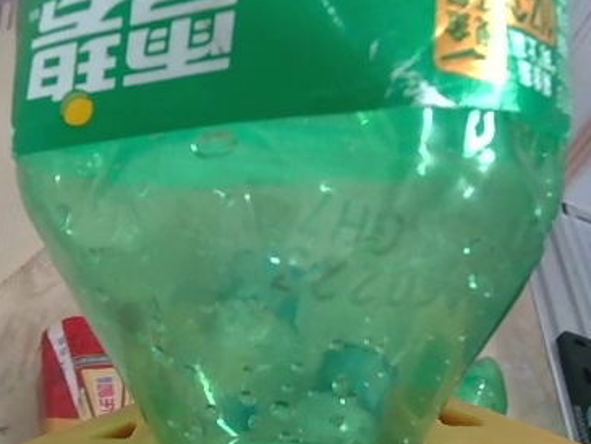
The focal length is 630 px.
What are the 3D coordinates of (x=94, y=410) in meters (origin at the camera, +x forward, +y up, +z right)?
(0.300, -0.089, -0.096)

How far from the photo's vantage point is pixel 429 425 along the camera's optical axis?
68 millimetres

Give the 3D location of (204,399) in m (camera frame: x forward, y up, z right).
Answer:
(0.061, -0.017, -0.009)

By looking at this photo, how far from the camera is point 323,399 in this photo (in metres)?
0.06

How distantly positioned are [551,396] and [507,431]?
47.5cm

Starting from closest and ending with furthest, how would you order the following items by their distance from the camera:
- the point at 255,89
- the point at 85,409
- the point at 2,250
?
the point at 255,89
the point at 85,409
the point at 2,250

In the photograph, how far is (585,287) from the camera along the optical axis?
0.63m

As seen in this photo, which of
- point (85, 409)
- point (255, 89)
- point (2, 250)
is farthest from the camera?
point (2, 250)

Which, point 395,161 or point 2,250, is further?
point 2,250

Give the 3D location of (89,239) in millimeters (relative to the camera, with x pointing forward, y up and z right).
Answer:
(61, -2, -20)

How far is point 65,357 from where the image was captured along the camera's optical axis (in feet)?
1.04

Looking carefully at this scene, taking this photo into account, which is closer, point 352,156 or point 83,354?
point 352,156

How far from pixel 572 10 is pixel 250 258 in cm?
62.9

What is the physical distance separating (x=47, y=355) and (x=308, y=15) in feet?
1.01

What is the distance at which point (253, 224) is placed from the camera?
5.5cm

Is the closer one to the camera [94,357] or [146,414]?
[146,414]

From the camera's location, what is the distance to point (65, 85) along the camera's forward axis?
5.8cm

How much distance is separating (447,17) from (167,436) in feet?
0.16

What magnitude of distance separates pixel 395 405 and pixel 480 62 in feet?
0.11

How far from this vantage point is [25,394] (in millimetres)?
352

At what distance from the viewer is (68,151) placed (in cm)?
5.9

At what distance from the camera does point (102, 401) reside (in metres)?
0.30

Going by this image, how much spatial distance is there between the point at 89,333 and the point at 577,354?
40.5cm
